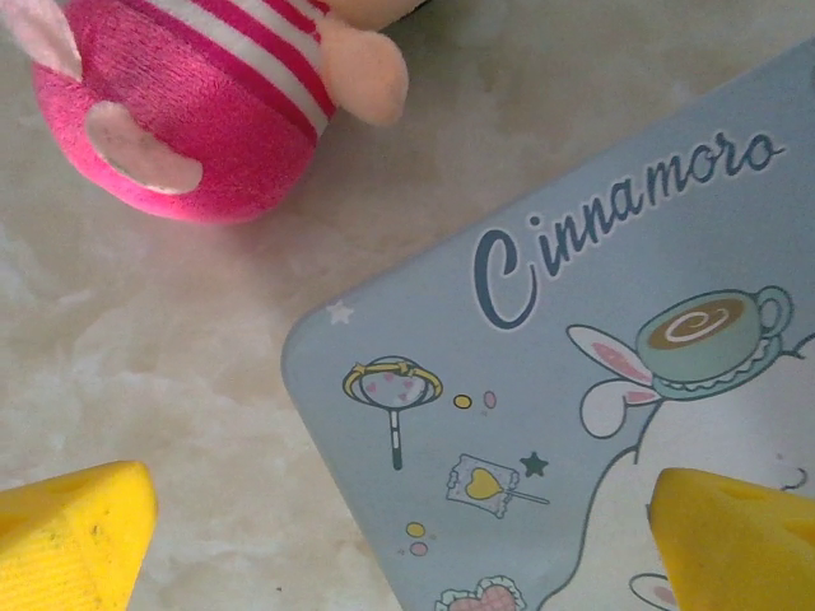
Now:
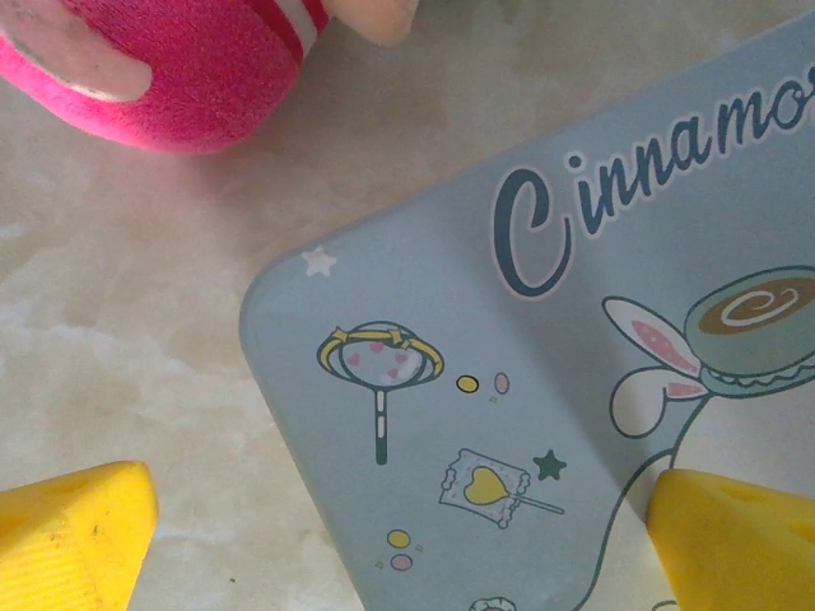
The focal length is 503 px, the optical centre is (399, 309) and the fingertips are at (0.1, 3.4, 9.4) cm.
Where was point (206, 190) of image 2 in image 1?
[242, 250]
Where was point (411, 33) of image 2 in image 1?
[404, 114]
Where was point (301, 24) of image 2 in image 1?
[314, 116]
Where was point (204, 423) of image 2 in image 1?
[249, 449]
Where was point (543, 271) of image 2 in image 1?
[516, 308]
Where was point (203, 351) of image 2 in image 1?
[245, 388]
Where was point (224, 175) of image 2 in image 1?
[256, 236]
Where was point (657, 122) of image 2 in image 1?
[599, 185]
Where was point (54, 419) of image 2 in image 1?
[121, 452]
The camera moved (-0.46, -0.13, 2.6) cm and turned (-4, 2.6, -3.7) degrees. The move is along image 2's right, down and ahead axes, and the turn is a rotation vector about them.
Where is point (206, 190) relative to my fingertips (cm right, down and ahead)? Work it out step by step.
Match in image 1: (242, 250)
Lens distortion: small
With the camera's turn undone = (242, 250) rotated by (4, -2.6, 3.7) degrees = (220, 202)
Shift in x = 220 − 206 = 14 px
Pixels from centre = 220 − 399 = -179 px
Depth = (focal length × move right − pixels from centre × move ahead) / shift = (503 × (-0.46) − (-179) × 2.6) / 14 = (-231.38 − (-465.4)) / 14 = 234.02 / 14 = 16.7 cm
Right of the camera = (x − centre x) × depth / focal length = (206 − 399) × 16.7 / 503 = -6.4 cm
Down from the camera = (y − centre y) × depth / focal length = (190 − 309) × 16.7 / 503 = -4.0 cm
From the fingertips = (right, down, depth) − fingertips = (-6.4, -4.0, 16.7) − (0.1, 3.4, 9.4) = (-6.5, -7.4, 7.3) cm
Is that point where the fingertips would close? no
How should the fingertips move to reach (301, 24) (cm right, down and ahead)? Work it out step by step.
Match in image 1: (314, 116)
Lens distortion: small
With the camera's turn undone = (314, 116) rotated by (4, -2.6, 3.7) degrees = (302, 67)
Shift in y = 67 − 24 = 43 px
Pixels from centre = 67 − 309 = -242 px
Depth = (focal length × move down − pixels from centre × move ahead) / shift = (503 × (-0.13) − (-242) × 2.6) / 43 = (-65.39 − (-629.2)) / 43 = 563.81 / 43 = 13.1 cm
Right of the camera = (x − centre x) × depth / focal length = (301 − 399) × 13.1 / 503 = -2.6 cm
Down from the camera = (y − centre y) × depth / focal length = (24 − 309) × 13.1 / 503 = -7.4 cm
From the fingertips = (right, down, depth) − fingertips = (-2.6, -7.4, 13.1) − (0.1, 3.4, 9.4) = (-2.7, -10.8, 3.7) cm
Is that point where the fingertips would close? no
